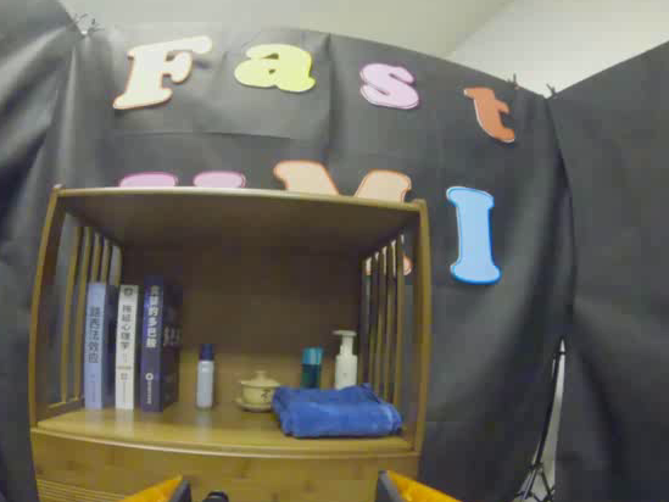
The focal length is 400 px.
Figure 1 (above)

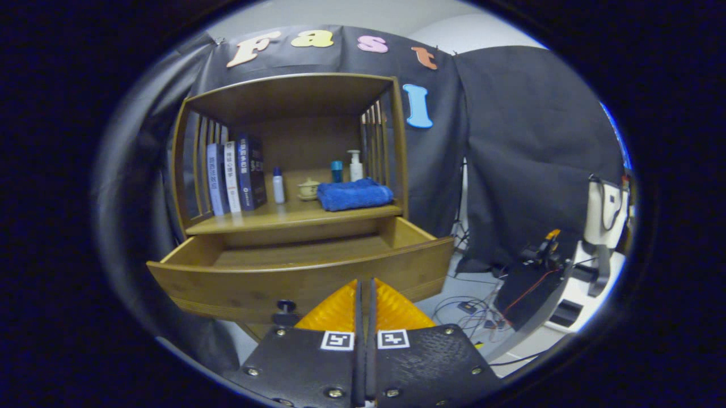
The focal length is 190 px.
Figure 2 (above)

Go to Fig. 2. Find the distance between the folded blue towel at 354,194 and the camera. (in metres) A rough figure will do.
About 0.44 m
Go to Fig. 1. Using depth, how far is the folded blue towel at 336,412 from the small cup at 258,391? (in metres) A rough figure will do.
About 0.23 m
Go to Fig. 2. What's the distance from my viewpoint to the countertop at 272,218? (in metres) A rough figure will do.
About 0.39 m
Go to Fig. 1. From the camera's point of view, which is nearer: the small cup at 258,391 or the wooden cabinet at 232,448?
The wooden cabinet
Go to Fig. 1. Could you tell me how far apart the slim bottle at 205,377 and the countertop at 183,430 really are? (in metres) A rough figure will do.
About 0.21 m
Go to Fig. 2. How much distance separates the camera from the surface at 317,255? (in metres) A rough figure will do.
About 0.45 m
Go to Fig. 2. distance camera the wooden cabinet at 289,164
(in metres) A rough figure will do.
About 0.66 m
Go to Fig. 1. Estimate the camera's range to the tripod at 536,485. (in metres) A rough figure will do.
About 1.05 m
